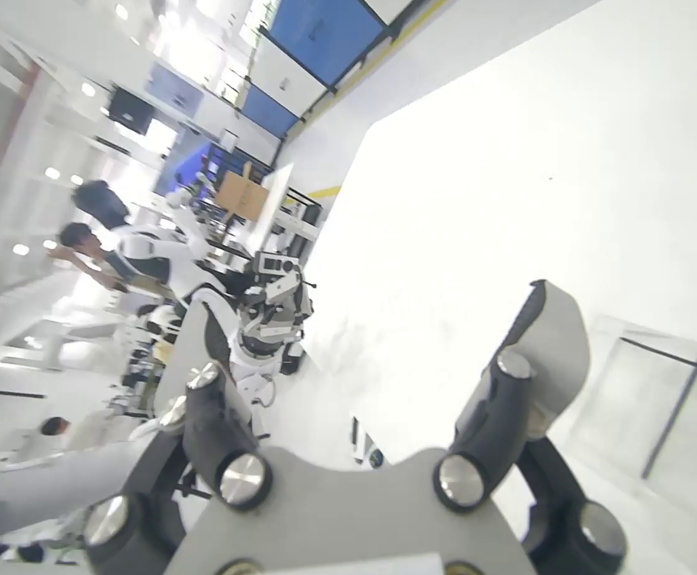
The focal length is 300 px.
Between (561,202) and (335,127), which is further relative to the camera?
(335,127)

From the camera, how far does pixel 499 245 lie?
1.009 feet

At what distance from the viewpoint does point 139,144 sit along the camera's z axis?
4783mm

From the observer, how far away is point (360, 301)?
0.502 metres

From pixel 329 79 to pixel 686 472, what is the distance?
390.0cm

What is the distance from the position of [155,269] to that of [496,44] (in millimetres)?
2088

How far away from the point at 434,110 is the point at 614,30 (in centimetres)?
26.3

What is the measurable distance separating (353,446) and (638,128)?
1.530 m

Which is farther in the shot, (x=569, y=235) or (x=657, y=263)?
(x=569, y=235)

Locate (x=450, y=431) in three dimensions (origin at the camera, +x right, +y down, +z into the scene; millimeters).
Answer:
(105, 144, 278)

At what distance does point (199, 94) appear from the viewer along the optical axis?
165.86 inches

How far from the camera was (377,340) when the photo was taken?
42.3 cm

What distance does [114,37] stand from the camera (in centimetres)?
377.1

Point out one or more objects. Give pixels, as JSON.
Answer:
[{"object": "clear tray", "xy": [621, 378]}]

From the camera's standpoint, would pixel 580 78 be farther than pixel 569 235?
Yes

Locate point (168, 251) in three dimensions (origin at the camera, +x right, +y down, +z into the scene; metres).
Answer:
(-0.946, -0.196, 1.552)

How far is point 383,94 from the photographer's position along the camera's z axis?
7.167ft

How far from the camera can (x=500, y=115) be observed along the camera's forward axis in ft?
1.210
